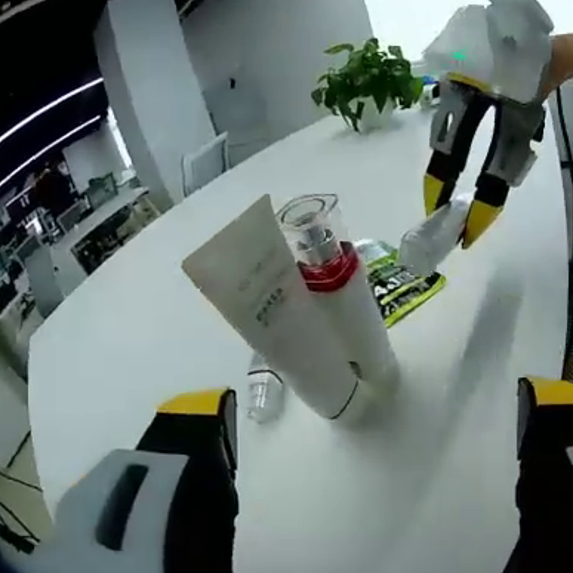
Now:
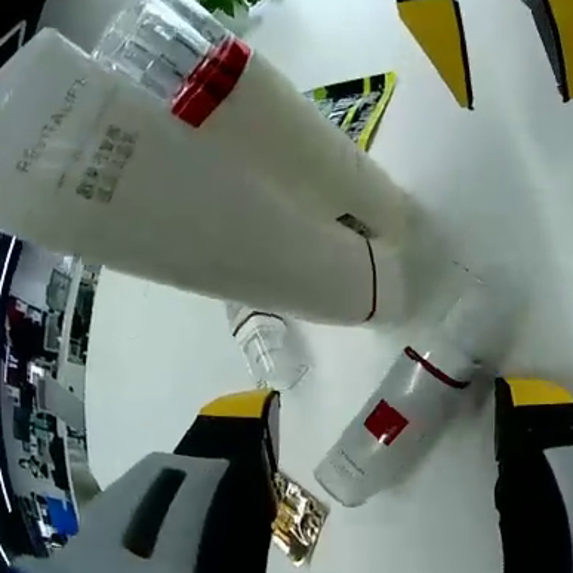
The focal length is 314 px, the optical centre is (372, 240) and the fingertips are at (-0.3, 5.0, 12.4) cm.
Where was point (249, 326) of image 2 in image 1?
[262, 376]
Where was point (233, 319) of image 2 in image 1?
[254, 364]
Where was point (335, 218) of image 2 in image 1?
[348, 361]
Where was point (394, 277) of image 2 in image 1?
[360, 405]
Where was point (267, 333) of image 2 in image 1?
[269, 386]
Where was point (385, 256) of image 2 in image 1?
[362, 393]
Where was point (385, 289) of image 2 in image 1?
[352, 408]
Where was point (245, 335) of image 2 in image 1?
[256, 379]
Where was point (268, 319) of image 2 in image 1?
[275, 378]
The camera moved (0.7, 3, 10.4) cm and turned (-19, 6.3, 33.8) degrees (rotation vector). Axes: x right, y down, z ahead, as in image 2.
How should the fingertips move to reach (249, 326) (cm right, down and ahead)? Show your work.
Match in image 1: (262, 376)
Lens distortion: too large to triangulate
Depth: about 17.4 cm
Right of the camera: about -7.4 cm
Down from the camera: about 5.2 cm
From the fingertips = (right, down, depth) - fingertips = (-7.4, 5.2, 17.4) - (-0.3, 5.0, 12.4) = (-7.1, 0.2, 5.0) cm
Between the fingers? no
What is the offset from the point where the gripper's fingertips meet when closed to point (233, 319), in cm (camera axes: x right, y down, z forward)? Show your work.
Match in image 1: (254, 364)
Lens distortion: too large to triangulate
Depth: about 18.2 cm
Right of the camera: about -8.9 cm
Down from the camera: about 5.0 cm
From the fingertips = (right, down, depth) - fingertips = (-8.9, 5.0, 18.2) - (-0.3, 5.0, 12.4) = (-8.6, 0.0, 5.8) cm
Between the fingers? no
